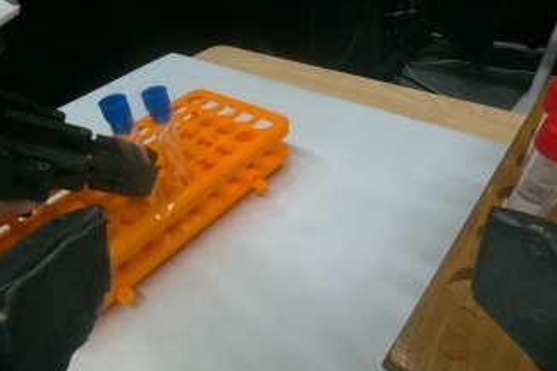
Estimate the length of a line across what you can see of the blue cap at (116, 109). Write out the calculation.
Actual span ~ 2.3 cm
Endpoints: (109, 95), (128, 133)
Apparent span = sqrt((128 - 109)**2 + (133 - 95)**2) = 42 px
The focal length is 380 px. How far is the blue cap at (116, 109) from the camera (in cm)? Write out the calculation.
Distance = focal length * actual span / apparent span = 380 * 2.3 / 42 = 20.8 cm
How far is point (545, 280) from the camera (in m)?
0.068
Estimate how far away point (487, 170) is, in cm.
31.1
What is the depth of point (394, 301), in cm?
23.4
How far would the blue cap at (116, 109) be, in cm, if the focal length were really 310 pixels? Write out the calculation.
Distance = focal length * actual span / apparent span = 310 * 2.3 / 42 = 17.0 cm
